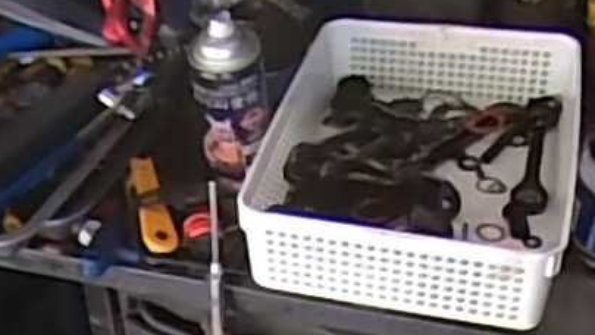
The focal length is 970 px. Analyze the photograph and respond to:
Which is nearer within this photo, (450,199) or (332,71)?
(450,199)

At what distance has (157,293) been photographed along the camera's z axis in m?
0.839

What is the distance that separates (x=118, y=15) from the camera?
0.916 metres

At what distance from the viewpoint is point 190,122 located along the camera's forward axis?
952 millimetres

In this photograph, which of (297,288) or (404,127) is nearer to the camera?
(297,288)

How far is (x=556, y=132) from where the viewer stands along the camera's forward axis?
0.940m

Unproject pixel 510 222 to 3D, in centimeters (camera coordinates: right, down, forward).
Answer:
(18.0, 4.7, 84.0)

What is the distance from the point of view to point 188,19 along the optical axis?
1052mm

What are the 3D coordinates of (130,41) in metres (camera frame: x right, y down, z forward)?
(-0.159, -0.119, 0.917)

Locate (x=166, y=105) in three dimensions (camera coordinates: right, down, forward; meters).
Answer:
(-0.128, -0.061, 0.950)

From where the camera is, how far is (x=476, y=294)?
73.1 centimetres

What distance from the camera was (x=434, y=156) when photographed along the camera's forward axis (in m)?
0.921

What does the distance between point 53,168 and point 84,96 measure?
83 millimetres

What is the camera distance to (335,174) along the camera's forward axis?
0.817 meters

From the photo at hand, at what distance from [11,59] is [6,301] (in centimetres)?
54.4

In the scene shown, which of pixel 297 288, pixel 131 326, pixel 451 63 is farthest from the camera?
pixel 451 63

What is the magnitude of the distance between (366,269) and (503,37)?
330 millimetres

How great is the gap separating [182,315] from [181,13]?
34.6 centimetres

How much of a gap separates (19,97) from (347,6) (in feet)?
1.148

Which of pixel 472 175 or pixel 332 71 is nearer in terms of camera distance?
pixel 472 175

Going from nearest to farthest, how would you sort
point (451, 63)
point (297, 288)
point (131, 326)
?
point (297, 288), point (131, 326), point (451, 63)

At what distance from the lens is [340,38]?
97.6cm

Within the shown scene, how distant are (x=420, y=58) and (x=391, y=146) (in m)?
0.137
